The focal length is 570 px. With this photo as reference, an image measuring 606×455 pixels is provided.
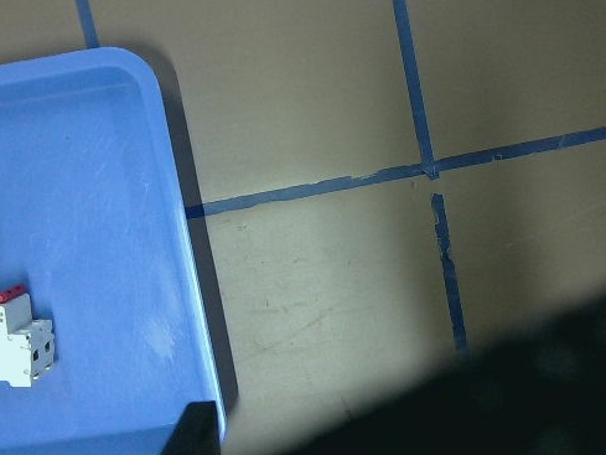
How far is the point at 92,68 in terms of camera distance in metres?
0.428

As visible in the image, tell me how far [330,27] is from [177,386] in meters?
0.317

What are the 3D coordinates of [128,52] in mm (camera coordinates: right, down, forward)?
(-126, -127, 422)

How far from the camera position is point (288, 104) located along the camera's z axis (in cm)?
44.7

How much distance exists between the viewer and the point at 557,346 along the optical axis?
1.521 feet

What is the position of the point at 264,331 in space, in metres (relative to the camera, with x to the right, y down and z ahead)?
(-0.031, 0.086, 0.482)

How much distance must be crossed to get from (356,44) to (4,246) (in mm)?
327

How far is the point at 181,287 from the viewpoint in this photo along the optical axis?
474 millimetres

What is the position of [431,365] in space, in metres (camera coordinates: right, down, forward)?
(0.107, 0.114, 0.476)

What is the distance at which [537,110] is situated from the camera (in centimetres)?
43.1

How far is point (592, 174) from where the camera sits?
17.17 inches

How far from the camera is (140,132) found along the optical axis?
46.0 centimetres

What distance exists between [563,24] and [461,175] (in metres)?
0.137

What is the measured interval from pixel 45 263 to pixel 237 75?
0.220m

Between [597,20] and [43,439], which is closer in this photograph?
[597,20]

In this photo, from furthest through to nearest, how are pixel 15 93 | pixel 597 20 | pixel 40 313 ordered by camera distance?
pixel 40 313 → pixel 15 93 → pixel 597 20

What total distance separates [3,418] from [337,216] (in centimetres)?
33.5

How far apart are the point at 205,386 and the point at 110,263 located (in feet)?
0.410

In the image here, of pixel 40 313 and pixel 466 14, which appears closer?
pixel 466 14

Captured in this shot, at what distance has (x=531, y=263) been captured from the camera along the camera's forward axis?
0.453 m

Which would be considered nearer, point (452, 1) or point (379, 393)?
point (452, 1)

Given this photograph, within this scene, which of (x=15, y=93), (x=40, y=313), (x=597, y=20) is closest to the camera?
(x=597, y=20)

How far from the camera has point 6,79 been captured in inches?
17.18
